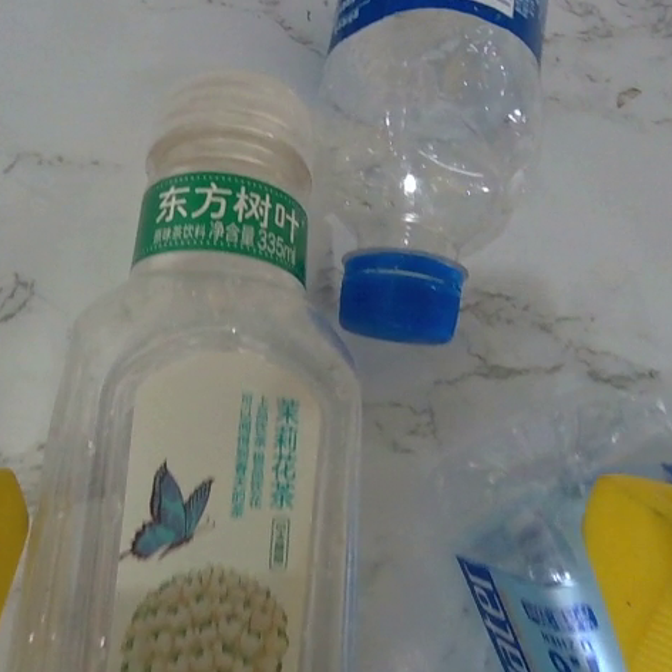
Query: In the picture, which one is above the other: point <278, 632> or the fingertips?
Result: In the picture, the fingertips are above point <278, 632>.
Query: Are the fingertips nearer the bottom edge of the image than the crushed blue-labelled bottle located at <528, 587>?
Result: No.
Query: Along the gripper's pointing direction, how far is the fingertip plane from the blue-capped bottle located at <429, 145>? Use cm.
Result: I'd say 6.7 cm.
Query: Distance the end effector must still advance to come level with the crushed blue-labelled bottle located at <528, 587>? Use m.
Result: 0.008 m or so.
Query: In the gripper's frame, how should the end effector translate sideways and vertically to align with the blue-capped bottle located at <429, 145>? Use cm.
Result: The alignment correction needed for the blue-capped bottle located at <429, 145> in the gripper's frame is 2.8 cm to the right and 4.6 cm up.
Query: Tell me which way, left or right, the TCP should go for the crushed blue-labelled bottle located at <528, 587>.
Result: The crushed blue-labelled bottle located at <528, 587>? right.
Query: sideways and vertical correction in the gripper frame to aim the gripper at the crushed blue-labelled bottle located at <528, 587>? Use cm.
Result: You'd move 4.8 cm to the right and 3.4 cm down.
